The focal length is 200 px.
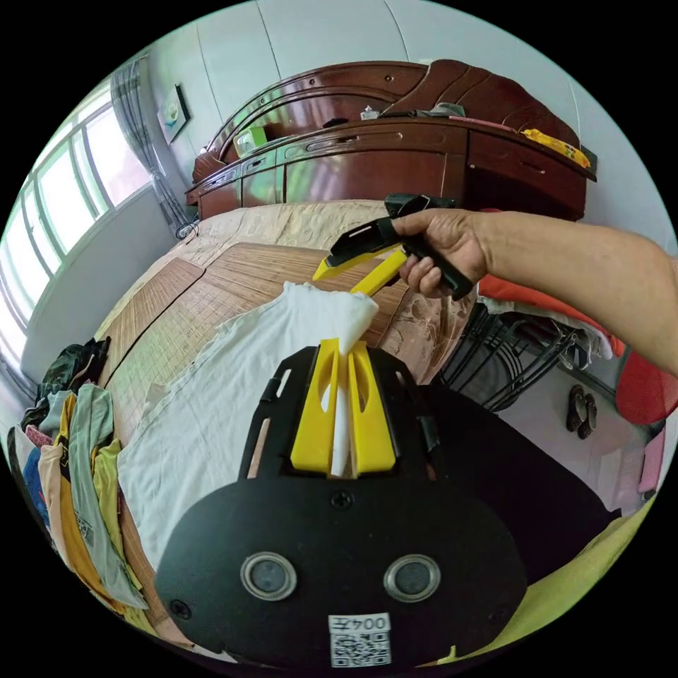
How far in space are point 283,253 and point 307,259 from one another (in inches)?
5.96

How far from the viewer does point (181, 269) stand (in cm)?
93.8

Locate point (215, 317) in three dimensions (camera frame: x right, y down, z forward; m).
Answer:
(-0.425, -0.093, 0.585)

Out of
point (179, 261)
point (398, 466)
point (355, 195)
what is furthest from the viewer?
point (179, 261)

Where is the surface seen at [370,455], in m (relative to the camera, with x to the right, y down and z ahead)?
(0.010, 0.039, 0.064)

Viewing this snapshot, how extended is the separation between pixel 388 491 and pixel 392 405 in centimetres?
3.8

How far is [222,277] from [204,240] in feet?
2.752

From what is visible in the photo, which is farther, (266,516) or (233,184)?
(233,184)

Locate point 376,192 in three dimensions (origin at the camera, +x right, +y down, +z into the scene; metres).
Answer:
(0.150, -0.683, 0.732)

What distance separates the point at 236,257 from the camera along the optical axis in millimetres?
855

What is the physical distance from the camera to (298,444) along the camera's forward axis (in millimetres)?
66

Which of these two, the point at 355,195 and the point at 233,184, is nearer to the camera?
the point at 355,195

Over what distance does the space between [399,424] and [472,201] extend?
1.124m

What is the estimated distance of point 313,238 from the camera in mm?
805

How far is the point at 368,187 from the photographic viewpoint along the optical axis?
73.4 centimetres

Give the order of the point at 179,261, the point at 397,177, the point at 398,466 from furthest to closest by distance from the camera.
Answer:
the point at 179,261 > the point at 397,177 > the point at 398,466

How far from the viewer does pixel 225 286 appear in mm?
702

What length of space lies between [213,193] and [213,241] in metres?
0.574

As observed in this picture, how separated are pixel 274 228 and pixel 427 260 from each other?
982 mm

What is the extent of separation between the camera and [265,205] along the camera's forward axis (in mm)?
1026

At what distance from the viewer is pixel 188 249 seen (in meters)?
1.157

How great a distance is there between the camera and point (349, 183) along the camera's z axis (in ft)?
2.494
